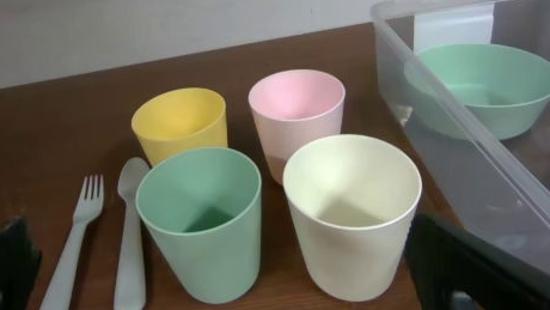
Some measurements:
[request] For the pale yellow cup to end up at the container @ (524,182), does it shift right or left?
[reply] Right
[request] The pale yellow cup stays put; to reach it, must the container @ (524,182) move farther from the camera or closer to it?
[reply] Farther
[request] With the pale yellow cup as the reference, is the container @ (524,182) down or up on screen?
[reply] Down
